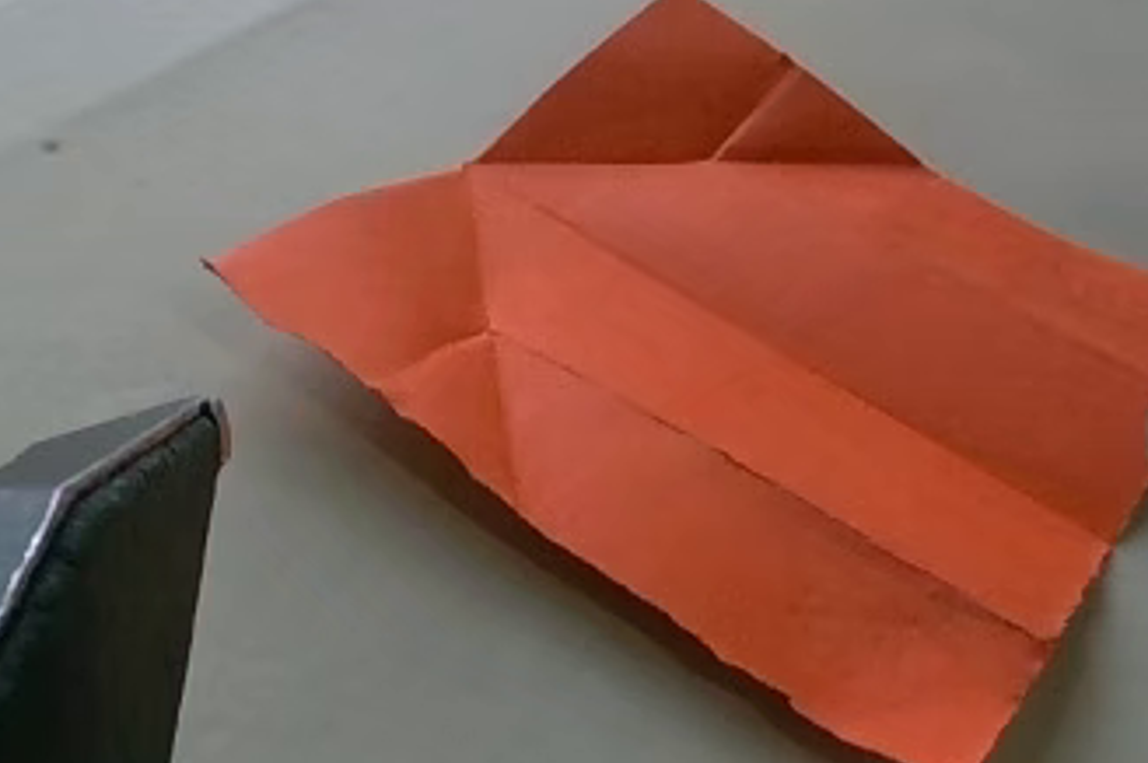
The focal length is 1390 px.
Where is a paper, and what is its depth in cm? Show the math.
Position in the image: (789, 379)
Opposite edges: (459, 171), (1104, 558)
Size in the image = sqrt((1104 - 459)^2 + (558 - 171)^2) = 752 px
Actual size: about 13.8 cm
Distance = focal length * actual size / size in the image = 1390 * 13.8 / 752 = 25.5 cm
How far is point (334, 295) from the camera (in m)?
0.240
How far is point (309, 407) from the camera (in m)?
0.231
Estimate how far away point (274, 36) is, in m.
0.301
